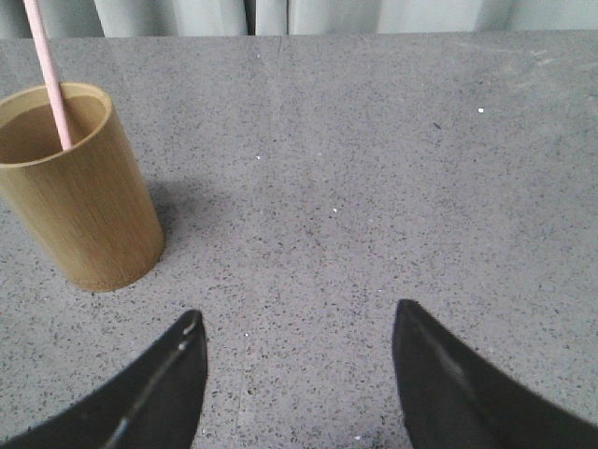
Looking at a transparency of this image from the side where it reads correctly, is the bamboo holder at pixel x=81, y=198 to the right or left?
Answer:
left
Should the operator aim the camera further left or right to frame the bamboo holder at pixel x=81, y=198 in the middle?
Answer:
left
